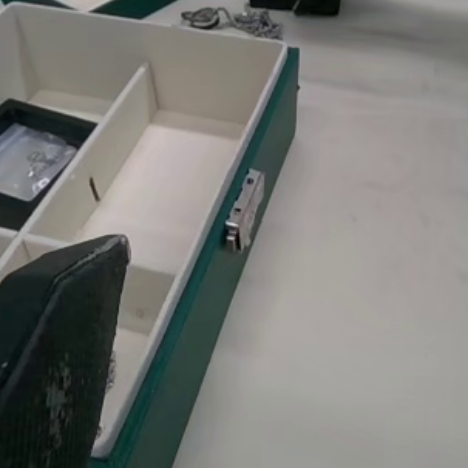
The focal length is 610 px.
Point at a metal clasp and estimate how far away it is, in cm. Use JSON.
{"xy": [240, 223], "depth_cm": 23.0}
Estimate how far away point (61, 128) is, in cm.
32.4
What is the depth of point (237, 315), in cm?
26.6
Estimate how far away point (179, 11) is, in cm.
45.6
